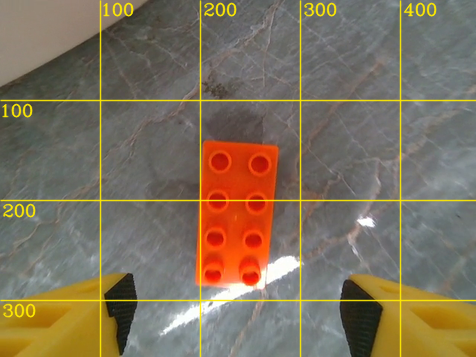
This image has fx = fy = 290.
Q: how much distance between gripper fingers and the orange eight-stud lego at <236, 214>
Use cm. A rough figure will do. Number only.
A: 4
